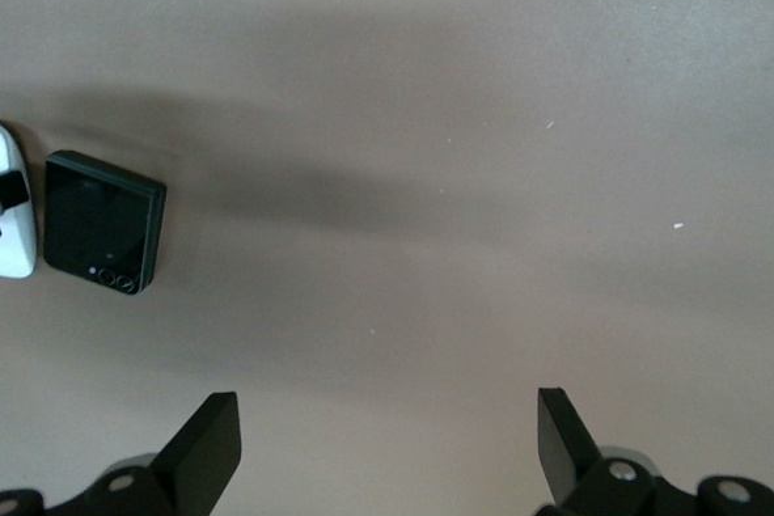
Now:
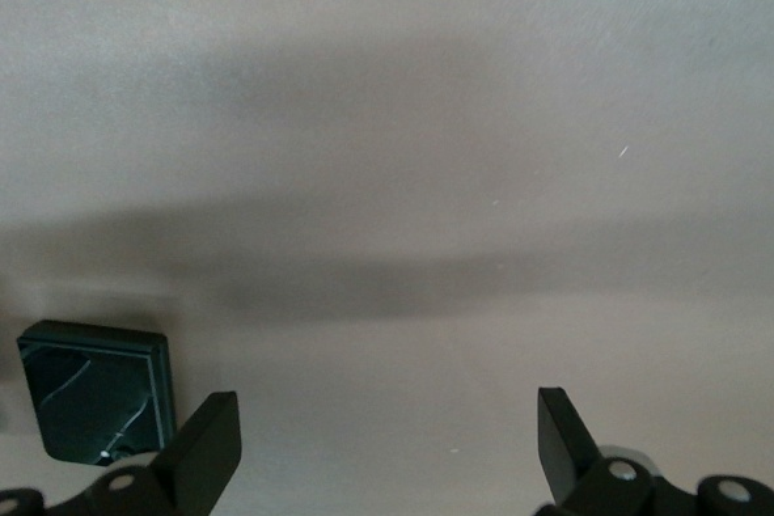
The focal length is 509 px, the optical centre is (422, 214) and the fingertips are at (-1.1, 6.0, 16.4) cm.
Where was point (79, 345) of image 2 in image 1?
[96, 174]
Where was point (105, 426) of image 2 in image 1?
[99, 247]
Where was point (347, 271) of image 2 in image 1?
[324, 170]
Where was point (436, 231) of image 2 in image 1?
[400, 153]
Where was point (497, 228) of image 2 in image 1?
[446, 160]
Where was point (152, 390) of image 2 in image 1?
[146, 225]
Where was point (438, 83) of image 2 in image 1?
[427, 40]
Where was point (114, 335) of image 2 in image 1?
[126, 175]
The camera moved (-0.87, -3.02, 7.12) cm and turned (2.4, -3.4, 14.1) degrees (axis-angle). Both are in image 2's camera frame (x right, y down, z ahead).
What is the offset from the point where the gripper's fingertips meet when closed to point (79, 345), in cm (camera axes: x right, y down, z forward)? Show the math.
Match in image 1: (96, 174)
Lens distortion: small
With the camera's turn undone = (96, 174) rotated by (-2.4, 3.4, -14.1) degrees = (139, 270)
Shift in y = 270 - 345 = -75 px
Pixels from centre = 270 - 214 = 56 px
Depth = (focal length * move down - pixels from centre * move ahead) / shift = (509 * (-3.02) - 56 * 7.12) / (-75) = (-1537.18 - 398.72) / (-75) = -1935.9 / (-75) = 25.8 cm
Right of the camera ≈ -17.6 cm
Down from the camera ≈ 6.8 cm
Offset = (right, down, depth) - fingertips = (-17.6, 6.8, 25.8) - (-1.1, 6.0, 16.4) = (-16.5, 0.8, 9.4) cm
Between the fingers? no
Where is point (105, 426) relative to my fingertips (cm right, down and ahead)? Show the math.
Match in image 1: (99, 247)
Lens distortion: small
With the camera's turn undone = (99, 247) rotated by (-2.4, 3.4, -14.1) degrees = (157, 339)
Shift in y = 339 - 426 = -87 px
Pixels from centre = 339 - 214 = 125 px
Depth = (focal length * move down - pixels from centre * move ahead) / shift = (509 * (-3.02) - 125 * 7.12) / (-87) = (-1537.18 - 890) / (-87) = -2427.18 / (-87) = 27.9 cm
Right of the camera ≈ -17.6 cm
Down from the camera ≈ 11.8 cm
Offset = (right, down, depth) - fingertips = (-17.6, 11.8, 27.9) - (-1.1, 6.0, 16.4) = (-16.5, 5.8, 11.5) cm
Between the fingers? no
